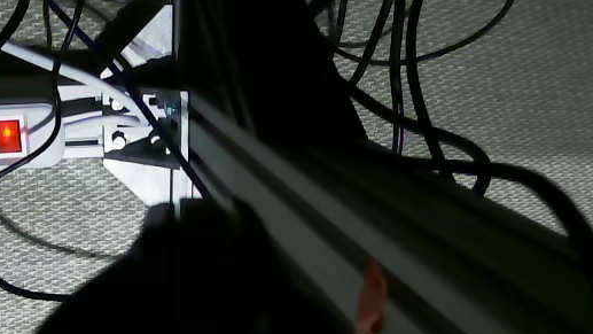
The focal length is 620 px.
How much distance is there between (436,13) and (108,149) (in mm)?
372

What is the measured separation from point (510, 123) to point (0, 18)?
55.7 centimetres

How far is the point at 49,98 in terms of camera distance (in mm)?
488

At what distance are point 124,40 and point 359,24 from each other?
0.812ft

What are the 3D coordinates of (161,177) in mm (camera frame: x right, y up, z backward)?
(-127, -10, -577)

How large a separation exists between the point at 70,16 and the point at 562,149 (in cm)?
58.7

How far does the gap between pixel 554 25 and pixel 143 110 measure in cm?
47.8

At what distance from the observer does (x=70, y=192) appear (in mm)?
584

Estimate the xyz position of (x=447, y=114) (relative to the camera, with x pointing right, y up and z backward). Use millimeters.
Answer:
(162, 54, -742)

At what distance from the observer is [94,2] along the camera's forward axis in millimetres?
516

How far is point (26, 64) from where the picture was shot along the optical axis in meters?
0.503

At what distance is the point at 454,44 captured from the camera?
71.8 cm

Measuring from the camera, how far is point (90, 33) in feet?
1.710

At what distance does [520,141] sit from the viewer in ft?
2.575

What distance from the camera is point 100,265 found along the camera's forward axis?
2.024 feet

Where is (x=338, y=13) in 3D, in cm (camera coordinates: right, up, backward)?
(3.7, 14.6, -65.3)

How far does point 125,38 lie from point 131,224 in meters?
0.190

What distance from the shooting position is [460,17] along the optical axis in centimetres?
71.0
